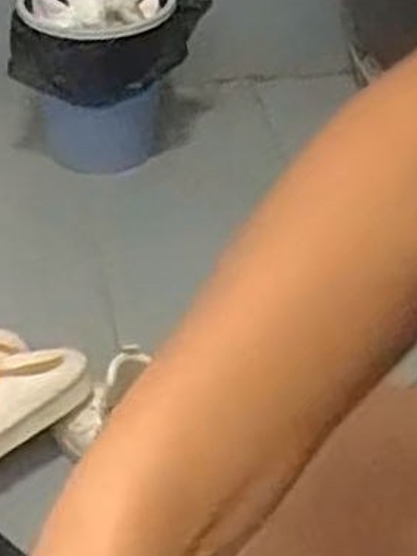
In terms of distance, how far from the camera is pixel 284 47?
152.9 centimetres

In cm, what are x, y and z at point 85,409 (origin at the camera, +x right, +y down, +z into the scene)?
(-12.1, 12.8, 96.9)

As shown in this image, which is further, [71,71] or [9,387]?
[71,71]

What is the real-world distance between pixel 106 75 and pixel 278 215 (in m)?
0.983

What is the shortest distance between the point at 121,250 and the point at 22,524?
63.0cm

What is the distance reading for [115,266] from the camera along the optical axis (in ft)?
5.082

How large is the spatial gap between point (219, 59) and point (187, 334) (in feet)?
3.822

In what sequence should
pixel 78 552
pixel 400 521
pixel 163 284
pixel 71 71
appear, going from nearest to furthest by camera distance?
pixel 78 552, pixel 400 521, pixel 71 71, pixel 163 284

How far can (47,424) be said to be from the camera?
3.074 feet

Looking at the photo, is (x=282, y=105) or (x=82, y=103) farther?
(x=282, y=105)

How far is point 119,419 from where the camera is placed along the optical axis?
28.1cm

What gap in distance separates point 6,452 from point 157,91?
0.609 m

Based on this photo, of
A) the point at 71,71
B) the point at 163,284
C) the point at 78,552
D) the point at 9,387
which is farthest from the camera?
the point at 163,284

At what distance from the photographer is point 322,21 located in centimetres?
157.5

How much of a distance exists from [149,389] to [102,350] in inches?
52.40

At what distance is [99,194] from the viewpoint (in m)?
1.436

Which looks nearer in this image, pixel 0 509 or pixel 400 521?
pixel 400 521

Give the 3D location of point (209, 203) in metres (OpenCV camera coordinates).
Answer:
(0.001, -0.122, 1.597)

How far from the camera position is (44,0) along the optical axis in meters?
1.269

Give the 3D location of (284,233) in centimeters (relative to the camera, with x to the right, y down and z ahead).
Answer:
(2.4, -1.5, 31.8)

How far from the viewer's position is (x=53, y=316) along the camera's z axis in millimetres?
1527

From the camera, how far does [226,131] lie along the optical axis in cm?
153.2

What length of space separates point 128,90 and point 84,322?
1.391 ft
